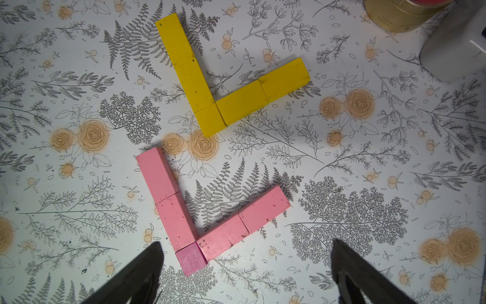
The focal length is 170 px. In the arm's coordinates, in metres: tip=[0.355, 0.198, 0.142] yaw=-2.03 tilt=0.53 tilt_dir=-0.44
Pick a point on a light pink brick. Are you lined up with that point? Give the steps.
Light pink brick: at (161, 182)
Going straight down, the gripper lands at: (247, 202)
Offset right in the image ≈ -0.108 m
Offset up in the image ≈ 0.025 m
Image right, in the arm's axes = (cos(yaw), sin(yaw)) = (cos(-2.03), sin(-2.03)) = (-0.443, -0.896)
Image up, in the arm's axes = (-sin(yaw), cos(yaw)) = (0.896, -0.443)
Move = offset right × image right + offset up × image up = -0.108 × (-0.443, -0.896) + 0.025 × (0.896, -0.443) = (0.070, 0.086) m
New position = tip + move = (0.355, 0.198) + (0.070, 0.086) = (0.425, 0.284) m
Distance to move = √(0.070² + 0.086²) = 0.111 m
Lined up (within 0.02 m)? 0.111 ≥ 0.02, so no
